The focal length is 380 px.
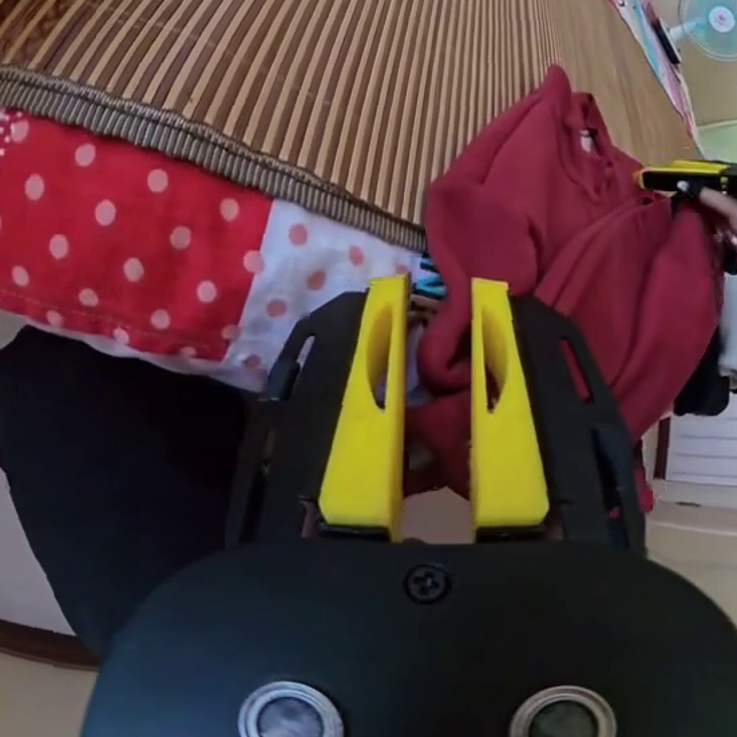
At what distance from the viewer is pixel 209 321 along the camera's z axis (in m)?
0.163

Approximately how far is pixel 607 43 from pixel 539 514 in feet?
2.749

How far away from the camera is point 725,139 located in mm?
1361

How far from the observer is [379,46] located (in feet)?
0.565

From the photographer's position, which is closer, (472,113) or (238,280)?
(238,280)

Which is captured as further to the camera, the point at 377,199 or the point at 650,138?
the point at 650,138

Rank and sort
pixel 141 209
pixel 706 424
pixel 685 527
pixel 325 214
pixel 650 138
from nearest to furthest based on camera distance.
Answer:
1. pixel 141 209
2. pixel 325 214
3. pixel 650 138
4. pixel 685 527
5. pixel 706 424

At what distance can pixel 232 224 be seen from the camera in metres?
0.147

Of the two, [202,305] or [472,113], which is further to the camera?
[472,113]

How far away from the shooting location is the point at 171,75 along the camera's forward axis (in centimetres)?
12.1

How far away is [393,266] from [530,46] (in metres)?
0.323

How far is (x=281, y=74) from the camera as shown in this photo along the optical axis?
14.6 centimetres

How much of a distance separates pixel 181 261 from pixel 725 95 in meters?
2.780

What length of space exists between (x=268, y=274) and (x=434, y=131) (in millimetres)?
137

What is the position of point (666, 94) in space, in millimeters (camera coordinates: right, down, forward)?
(930, -843, 718)

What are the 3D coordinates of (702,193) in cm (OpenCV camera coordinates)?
(29.9, -14.6, 22.2)

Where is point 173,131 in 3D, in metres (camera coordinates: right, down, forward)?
(-0.085, -0.090, 0.125)

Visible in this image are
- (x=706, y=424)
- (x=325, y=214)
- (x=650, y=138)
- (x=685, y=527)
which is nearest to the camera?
(x=325, y=214)

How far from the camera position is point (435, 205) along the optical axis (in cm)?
18.7

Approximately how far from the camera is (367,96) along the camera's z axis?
0.565 ft

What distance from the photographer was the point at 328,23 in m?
0.154

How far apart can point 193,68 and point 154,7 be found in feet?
0.141

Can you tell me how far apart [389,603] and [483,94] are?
307 mm
